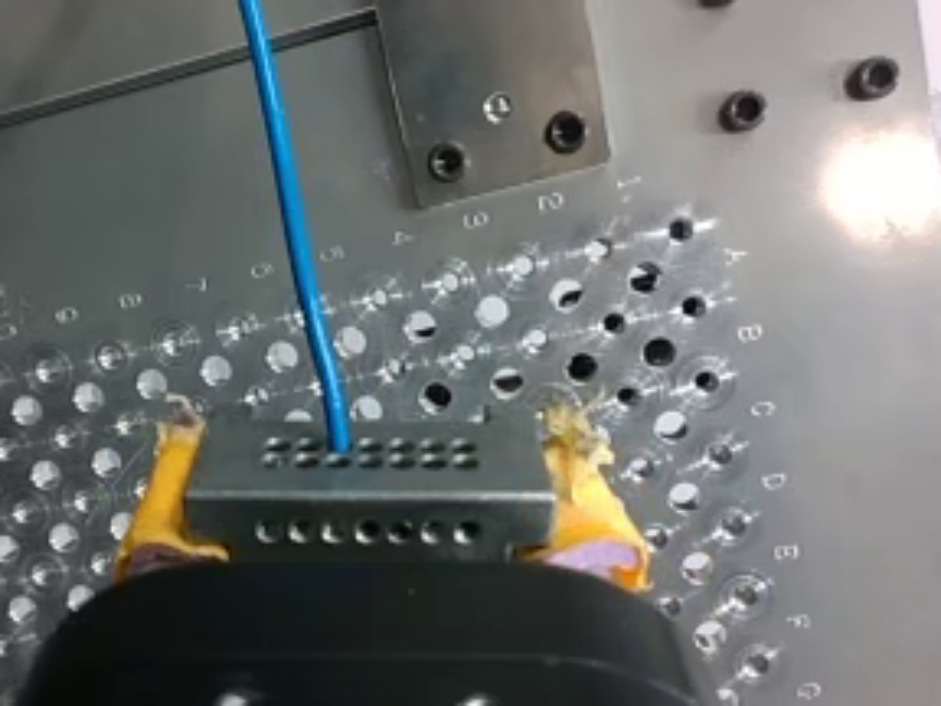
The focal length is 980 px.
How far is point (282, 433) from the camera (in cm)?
12.0
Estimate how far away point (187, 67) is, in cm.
26.7
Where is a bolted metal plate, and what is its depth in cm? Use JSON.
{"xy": [485, 89], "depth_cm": 25.2}
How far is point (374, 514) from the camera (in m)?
0.110
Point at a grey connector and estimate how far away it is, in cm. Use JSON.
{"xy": [364, 498], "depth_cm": 10.9}
